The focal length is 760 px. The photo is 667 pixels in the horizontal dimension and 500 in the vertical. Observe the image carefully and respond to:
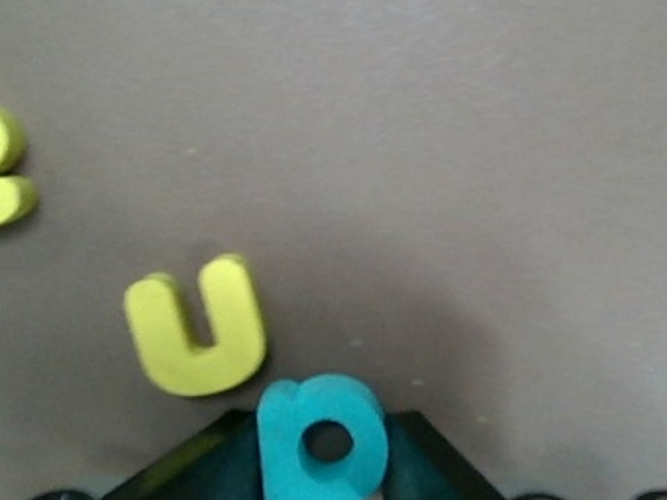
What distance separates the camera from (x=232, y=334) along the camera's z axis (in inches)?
5.84

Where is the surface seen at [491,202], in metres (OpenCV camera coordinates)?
(0.032, -0.010, 0.151)

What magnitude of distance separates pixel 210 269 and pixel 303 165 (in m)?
0.027

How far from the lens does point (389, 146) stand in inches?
5.89

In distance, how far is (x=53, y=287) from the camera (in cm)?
15.5

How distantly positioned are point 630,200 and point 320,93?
66 millimetres

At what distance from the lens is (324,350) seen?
0.512ft

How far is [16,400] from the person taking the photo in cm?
15.9

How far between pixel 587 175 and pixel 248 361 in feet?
0.250

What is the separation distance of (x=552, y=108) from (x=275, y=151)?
0.056 m

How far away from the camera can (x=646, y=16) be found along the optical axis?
14.5 cm

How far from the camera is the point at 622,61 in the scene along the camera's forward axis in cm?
14.6

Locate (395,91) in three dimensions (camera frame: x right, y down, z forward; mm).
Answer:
(12, -32, 148)

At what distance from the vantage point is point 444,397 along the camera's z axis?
157mm

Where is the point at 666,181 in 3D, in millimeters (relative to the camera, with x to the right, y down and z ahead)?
(68, -14, 150)

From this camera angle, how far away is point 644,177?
0.491ft

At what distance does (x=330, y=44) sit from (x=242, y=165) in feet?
0.097

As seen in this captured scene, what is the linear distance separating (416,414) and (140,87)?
8.5 centimetres
